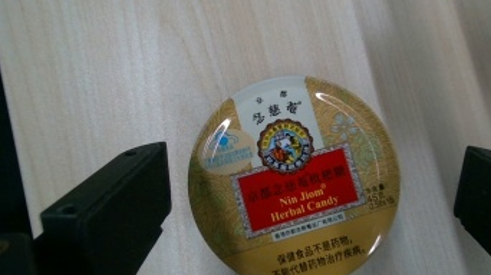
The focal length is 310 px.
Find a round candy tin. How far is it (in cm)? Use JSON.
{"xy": [295, 171], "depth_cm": 10.4}
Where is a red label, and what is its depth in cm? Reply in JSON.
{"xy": [284, 198], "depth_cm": 10.3}
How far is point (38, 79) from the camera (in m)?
0.13
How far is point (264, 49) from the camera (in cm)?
12.9
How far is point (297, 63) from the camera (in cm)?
12.9
